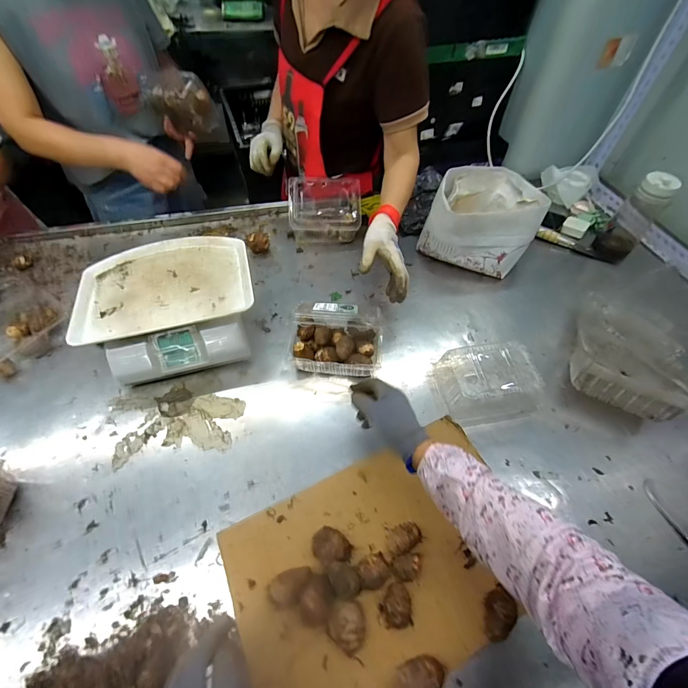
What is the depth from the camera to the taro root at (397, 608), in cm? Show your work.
Edge pixels: (396, 580), (396, 629)
Real size across the view ≈ 6.3 cm
Size in the image = 629 − 580 = 49 px
Focal length ≈ 350 px
Distance = focal length × real size / size in the image = 350 × 6.3 / 49 = 45.0 cm
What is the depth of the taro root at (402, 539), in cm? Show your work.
Edge pixels: (386, 545), (421, 531)
Real size across the view ≈ 5.3 cm
Size in the image = √((421 − 386)² + (545 − 531)²) = 38 px
Distance = focal length × real size / size in the image = 350 × 5.3 / 38 = 48.8 cm
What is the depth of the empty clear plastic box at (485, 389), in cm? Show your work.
Edge pixels: (431, 384), (542, 384)
Real size across the view ≈ 19.8 cm
Size in the image = 542 − 431 = 111 px
Distance = focal length × real size / size in the image = 350 × 19.8 / 111 = 62.4 cm
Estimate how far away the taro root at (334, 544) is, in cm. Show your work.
Edge pixels: (311, 546), (353, 546)
Real size across the view ≈ 5.7 cm
Size in the image = 353 − 311 = 42 px
Distance = focal length × real size / size in the image = 350 × 5.7 / 42 = 47.5 cm
